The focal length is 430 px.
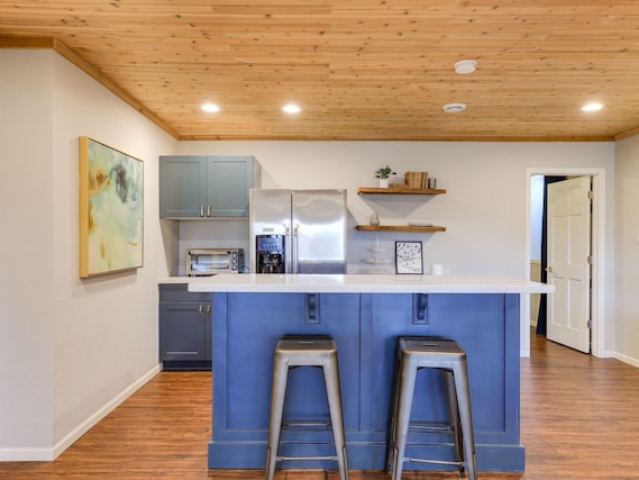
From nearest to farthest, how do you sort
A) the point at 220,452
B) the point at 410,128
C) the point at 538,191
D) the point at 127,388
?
the point at 220,452 → the point at 127,388 → the point at 410,128 → the point at 538,191

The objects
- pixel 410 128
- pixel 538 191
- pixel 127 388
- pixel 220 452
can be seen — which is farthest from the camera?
pixel 538 191

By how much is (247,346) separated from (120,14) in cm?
185

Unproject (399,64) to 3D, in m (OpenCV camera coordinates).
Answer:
(0.51, -1.12, 2.73)

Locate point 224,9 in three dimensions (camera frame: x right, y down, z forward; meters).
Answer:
(-0.47, -1.13, 2.09)

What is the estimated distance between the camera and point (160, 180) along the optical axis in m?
4.21

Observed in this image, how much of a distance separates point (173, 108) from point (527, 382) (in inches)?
155

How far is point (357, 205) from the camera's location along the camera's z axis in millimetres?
4679

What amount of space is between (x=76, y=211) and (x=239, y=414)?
5.24 feet

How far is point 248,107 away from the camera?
3.63 meters

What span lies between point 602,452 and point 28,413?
11.0ft

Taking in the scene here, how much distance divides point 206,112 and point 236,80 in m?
0.90

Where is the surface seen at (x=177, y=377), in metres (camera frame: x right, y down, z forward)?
(-1.32, 1.28, 3.98)

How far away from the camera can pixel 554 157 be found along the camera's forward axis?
470 cm

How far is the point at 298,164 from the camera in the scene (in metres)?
4.70

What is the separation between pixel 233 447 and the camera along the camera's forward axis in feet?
7.81

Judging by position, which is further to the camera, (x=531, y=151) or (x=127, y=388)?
(x=531, y=151)

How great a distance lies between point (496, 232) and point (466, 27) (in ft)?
9.65

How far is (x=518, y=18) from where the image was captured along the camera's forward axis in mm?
2145

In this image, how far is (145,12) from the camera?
2.12 m

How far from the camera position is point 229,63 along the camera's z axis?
2720 millimetres

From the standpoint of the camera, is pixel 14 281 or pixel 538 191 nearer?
pixel 14 281
